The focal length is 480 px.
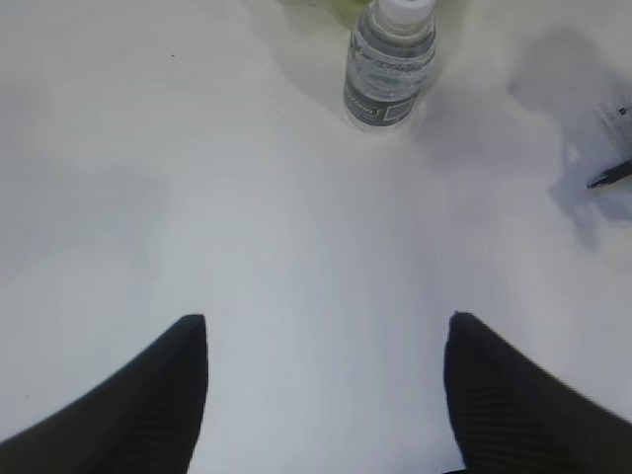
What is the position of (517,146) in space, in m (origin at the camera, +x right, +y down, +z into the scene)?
(0.175, -0.066, 0.428)

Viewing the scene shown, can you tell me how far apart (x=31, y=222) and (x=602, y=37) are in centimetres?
53.3

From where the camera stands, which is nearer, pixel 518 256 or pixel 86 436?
pixel 86 436

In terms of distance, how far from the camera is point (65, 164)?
1.427 ft

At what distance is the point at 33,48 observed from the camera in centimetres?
45.1

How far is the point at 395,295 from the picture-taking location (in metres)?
0.41

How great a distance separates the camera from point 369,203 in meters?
0.42

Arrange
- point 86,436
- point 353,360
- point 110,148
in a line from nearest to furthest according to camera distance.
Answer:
1. point 86,436
2. point 353,360
3. point 110,148

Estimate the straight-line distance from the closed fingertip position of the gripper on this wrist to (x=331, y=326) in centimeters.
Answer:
29.4

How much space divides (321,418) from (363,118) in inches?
9.78

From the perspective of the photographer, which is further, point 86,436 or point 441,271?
point 441,271

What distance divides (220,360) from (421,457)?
180 millimetres

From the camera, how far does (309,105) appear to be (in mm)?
438

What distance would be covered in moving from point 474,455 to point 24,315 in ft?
1.39

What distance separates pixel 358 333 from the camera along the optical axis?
408 millimetres

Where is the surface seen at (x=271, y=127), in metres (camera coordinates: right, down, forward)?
(-0.041, -0.084, 0.436)

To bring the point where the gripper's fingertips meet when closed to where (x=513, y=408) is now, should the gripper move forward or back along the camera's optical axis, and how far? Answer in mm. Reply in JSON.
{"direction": "back", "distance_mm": 38}

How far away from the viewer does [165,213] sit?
1.400ft

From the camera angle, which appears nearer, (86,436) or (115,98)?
(86,436)

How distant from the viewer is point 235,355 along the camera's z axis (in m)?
0.41

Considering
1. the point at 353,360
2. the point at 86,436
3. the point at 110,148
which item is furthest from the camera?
the point at 110,148

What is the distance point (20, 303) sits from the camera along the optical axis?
0.42 meters

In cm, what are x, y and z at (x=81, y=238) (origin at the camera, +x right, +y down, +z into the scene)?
(-20.5, 1.5, 42.5)

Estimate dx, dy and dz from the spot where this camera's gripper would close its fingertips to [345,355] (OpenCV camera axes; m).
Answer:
(0.021, 0.080, 0.285)

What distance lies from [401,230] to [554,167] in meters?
0.14

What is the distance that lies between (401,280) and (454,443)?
135 mm

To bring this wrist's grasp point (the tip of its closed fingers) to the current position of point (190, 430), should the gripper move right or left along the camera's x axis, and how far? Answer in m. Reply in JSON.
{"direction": "left", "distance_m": 0.030}
